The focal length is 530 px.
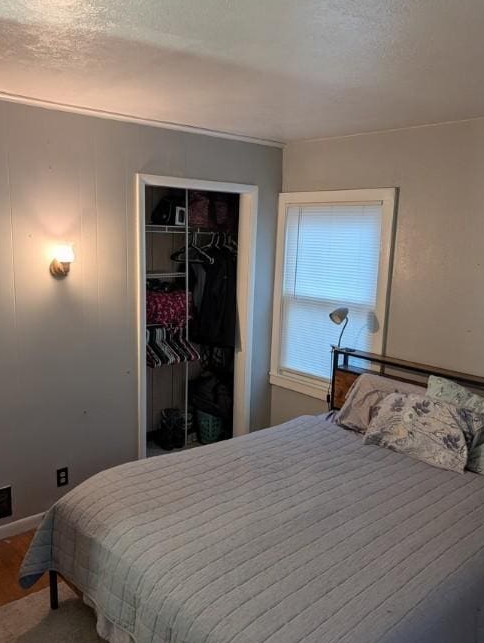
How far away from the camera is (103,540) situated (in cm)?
211

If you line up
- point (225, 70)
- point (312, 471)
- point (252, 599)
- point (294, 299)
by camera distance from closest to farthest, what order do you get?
point (252, 599)
point (225, 70)
point (312, 471)
point (294, 299)

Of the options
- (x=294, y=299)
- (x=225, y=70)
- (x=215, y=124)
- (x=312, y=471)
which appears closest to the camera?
(x=225, y=70)

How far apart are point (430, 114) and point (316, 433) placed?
1.90m

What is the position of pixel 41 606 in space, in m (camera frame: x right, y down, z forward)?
(-0.96, 1.37, 2.54)

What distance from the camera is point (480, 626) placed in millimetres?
1922

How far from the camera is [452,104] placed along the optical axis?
106 inches

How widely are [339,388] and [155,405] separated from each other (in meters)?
1.65

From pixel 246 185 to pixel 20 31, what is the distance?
7.38 ft

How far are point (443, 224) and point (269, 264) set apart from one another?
1.41m

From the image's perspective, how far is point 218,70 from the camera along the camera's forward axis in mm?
2181

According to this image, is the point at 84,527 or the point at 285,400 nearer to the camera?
the point at 84,527

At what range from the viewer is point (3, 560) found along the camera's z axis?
2.89m

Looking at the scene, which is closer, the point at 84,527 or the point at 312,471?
the point at 84,527

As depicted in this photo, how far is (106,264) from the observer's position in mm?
3318

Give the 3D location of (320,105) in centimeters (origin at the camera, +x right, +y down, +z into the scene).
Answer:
(40, -111, 278)

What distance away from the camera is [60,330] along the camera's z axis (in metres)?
3.17

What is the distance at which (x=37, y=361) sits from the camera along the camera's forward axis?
3.10 metres

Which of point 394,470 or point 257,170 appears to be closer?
point 394,470

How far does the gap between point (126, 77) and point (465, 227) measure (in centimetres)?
203

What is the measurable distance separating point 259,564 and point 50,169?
2.34 meters

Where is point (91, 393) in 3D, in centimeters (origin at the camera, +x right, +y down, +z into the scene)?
(-95, 46, 336)

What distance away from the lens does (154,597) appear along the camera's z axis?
1.83 metres
